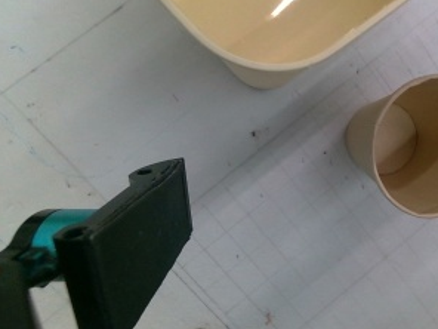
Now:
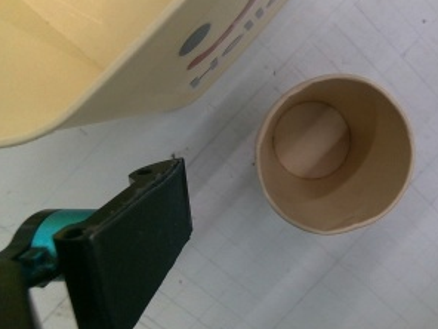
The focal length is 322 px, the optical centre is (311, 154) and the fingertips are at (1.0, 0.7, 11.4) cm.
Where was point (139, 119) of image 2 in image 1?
[229, 94]
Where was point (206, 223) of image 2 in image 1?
[272, 202]
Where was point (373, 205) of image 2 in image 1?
out of view
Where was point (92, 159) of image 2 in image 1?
[178, 124]
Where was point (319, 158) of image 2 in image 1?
[386, 156]
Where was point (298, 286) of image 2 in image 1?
[345, 276]
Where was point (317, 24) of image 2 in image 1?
[402, 34]
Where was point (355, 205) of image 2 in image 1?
[437, 197]
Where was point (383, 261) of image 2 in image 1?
[427, 263]
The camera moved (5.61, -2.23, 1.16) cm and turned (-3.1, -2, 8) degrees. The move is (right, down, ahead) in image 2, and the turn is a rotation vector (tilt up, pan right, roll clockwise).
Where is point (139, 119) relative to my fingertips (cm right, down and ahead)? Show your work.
Same point in image 1: (229, 94)
Lens distortion: small
Without the rotation = (229, 94) rotated by (3.1, 2, -8) degrees = (231, 88)
Disparity in x = 231 − 139 = 92 px
Pixels from centre = 231 − 311 = -80 px
Depth = (focal length × move right − pixels from centre × move ahead) / disparity = (322 × 5.61 − (-80) × 1.16) / 92 = (1806.42 − (-92.8)) / 92 = 1899.22 / 92 = 20.6 cm
Right of the camera = (x − centre x) × depth / focal length = (139 − 311) × 20.6 / 322 = -11.0 cm
Down from the camera = (y − centre y) × depth / focal length = (119 − 154) × 20.6 / 322 = -2.2 cm
From the fingertips = (right, down, depth) − fingertips = (-11.0, -2.2, 20.6) − (1.0, 0.7, 11.4) = (-12.0, -2.9, 9.2) cm
Is that point where the fingertips would close? no
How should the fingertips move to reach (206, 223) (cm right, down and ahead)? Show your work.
Same point in image 1: (272, 202)
Lens distortion: small
Without the rotation = (272, 202) rotated by (3.1, 2, -8) degrees = (289, 188)
Disparity in x = 289 − 206 = 83 px
Pixels from centre = 289 − 311 = -22 px
Depth = (focal length × move right − pixels from centre × move ahead) / disparity = (322 × 5.61 − (-22) × 1.16) / 83 = (1806.42 − (-25.52)) / 83 = 1831.94 / 83 = 22.1 cm
Right of the camera = (x − centre x) × depth / focal length = (206 − 311) × 22.1 / 322 = -7.2 cm
Down from the camera = (y − centre y) × depth / focal length = (223 − 154) × 22.1 / 322 = 4.7 cm
From the fingertips = (right, down, depth) − fingertips = (-7.2, 4.7, 22.1) − (1.0, 0.7, 11.4) = (-8.2, 4.0, 10.7) cm
Is that point where the fingertips would close? no
